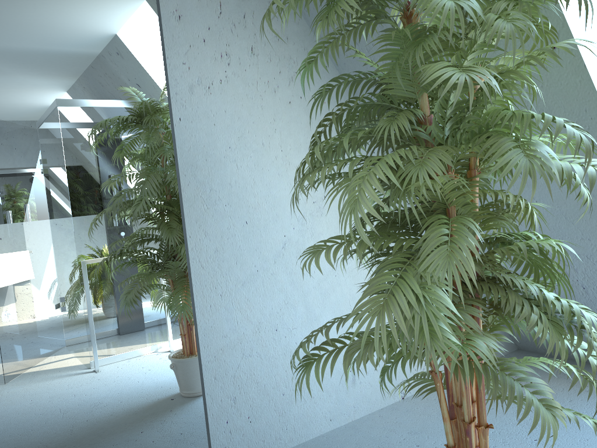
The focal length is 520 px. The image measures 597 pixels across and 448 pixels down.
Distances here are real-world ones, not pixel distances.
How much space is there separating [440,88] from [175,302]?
1.37 metres

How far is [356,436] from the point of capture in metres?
2.48

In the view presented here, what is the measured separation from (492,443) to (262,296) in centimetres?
121

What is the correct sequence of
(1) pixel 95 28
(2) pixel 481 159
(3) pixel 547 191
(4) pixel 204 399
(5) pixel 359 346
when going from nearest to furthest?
(5) pixel 359 346
(2) pixel 481 159
(1) pixel 95 28
(4) pixel 204 399
(3) pixel 547 191

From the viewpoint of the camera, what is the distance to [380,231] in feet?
4.69

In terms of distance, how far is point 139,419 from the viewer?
6.72 feet

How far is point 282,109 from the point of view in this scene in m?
2.44

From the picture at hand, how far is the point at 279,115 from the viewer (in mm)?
2429

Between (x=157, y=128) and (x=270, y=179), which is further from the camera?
(x=270, y=179)

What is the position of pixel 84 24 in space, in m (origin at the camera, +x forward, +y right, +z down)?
(1.96, -0.81, -0.76)

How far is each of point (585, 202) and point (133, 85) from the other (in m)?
1.65

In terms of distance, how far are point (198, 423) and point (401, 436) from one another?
0.95 meters

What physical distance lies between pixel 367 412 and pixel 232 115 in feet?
5.44

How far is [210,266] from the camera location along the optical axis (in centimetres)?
222

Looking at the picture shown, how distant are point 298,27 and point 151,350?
163cm

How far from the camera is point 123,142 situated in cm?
203

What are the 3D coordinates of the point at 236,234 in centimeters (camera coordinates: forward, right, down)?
(229, -27, 5)

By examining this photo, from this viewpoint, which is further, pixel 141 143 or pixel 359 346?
pixel 141 143

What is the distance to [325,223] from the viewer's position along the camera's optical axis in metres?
2.57

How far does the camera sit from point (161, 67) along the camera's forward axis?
6.98 ft

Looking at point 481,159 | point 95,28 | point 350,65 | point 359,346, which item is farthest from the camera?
point 350,65

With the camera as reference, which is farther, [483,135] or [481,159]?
[481,159]

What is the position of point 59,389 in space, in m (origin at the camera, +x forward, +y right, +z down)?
(1.89, -0.87, 0.61)
